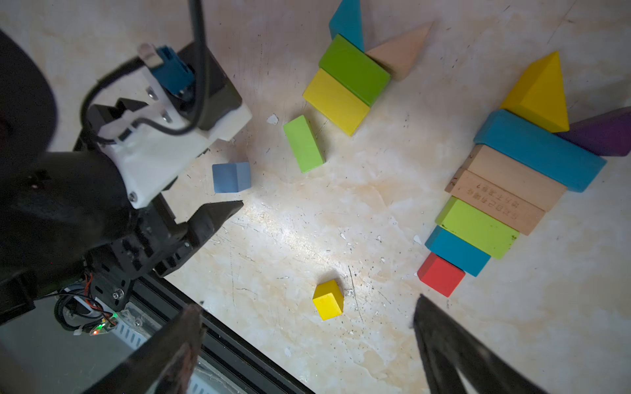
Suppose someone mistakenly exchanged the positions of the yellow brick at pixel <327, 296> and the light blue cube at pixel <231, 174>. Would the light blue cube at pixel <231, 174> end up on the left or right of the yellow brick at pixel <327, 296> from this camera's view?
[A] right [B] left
A
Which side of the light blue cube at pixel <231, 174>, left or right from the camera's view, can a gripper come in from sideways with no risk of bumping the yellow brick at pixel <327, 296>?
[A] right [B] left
B
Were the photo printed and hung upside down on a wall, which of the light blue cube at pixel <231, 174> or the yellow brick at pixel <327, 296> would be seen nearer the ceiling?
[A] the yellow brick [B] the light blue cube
A
